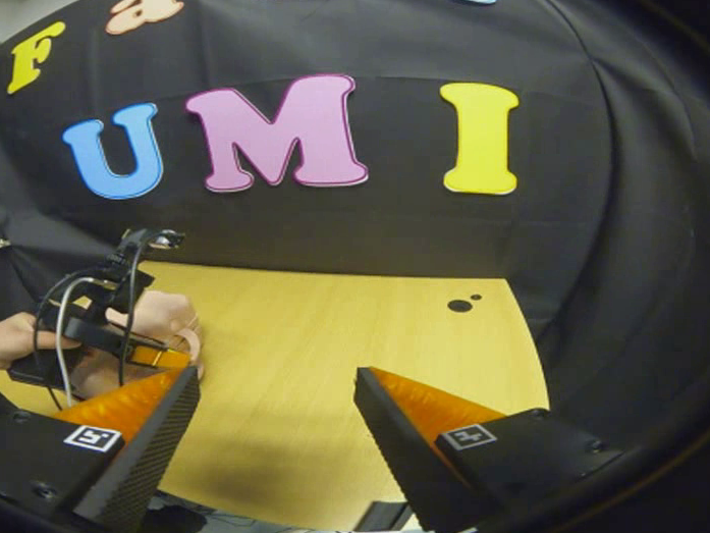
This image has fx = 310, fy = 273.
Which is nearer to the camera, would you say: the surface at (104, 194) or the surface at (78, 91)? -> surface at (78, 91)
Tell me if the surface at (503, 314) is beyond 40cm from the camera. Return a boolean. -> true
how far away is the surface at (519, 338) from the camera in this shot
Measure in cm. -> 60.6
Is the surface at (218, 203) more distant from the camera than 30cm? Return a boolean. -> true
